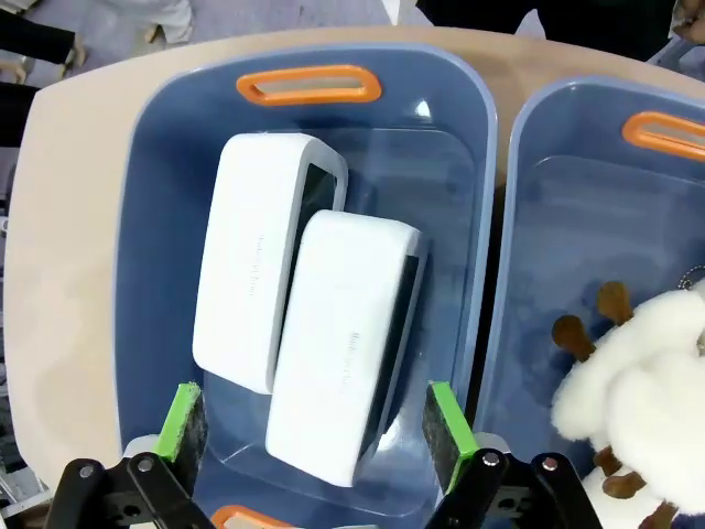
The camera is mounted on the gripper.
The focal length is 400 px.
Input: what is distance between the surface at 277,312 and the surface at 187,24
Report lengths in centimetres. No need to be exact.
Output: roughly 147 centimetres
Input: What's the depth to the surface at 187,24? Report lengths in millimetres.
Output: Approximately 1176 millimetres.
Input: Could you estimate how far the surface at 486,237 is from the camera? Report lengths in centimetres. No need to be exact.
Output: It's roughly 14 centimetres from the lens.
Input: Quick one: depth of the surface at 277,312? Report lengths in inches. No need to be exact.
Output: 7 inches.
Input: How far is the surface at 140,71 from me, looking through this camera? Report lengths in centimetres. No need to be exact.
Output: Somewhere near 34 centimetres.
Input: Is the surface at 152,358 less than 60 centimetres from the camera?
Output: Yes
